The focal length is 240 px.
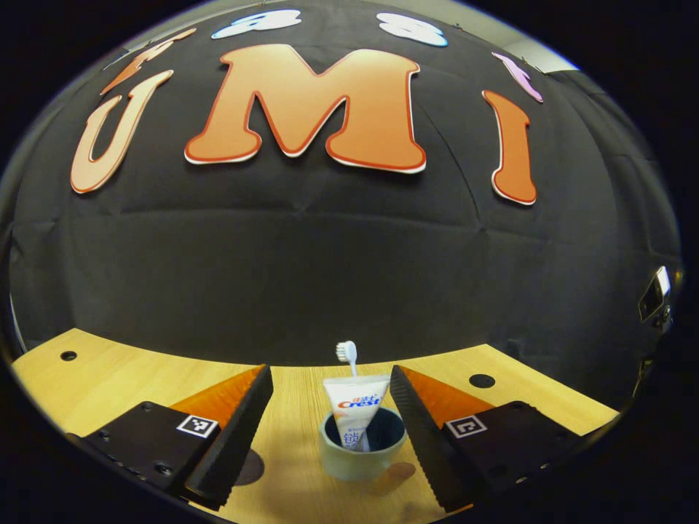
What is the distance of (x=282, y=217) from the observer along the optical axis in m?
0.308

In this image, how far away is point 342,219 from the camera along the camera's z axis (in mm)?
325

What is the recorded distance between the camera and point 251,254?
12.25 inches

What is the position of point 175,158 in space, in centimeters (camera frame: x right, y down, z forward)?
(-26.3, -18.5, 25.0)

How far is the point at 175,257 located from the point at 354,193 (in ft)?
0.969

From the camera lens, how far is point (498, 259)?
15.70 inches

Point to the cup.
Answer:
[362, 455]

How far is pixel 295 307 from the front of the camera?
1.133 ft

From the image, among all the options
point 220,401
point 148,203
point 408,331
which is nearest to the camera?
point 220,401

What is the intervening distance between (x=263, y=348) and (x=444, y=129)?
0.541 m

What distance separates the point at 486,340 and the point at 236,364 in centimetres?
54.5

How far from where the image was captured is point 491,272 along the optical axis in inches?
15.81

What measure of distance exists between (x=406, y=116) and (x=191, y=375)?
62.3 centimetres

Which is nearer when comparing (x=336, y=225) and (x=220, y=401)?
(x=220, y=401)

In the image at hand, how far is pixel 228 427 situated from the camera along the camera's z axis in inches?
2.42

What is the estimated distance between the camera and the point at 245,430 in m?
0.071

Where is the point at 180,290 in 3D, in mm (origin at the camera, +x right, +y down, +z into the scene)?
(-269, 52, 300)

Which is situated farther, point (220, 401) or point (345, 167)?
point (345, 167)
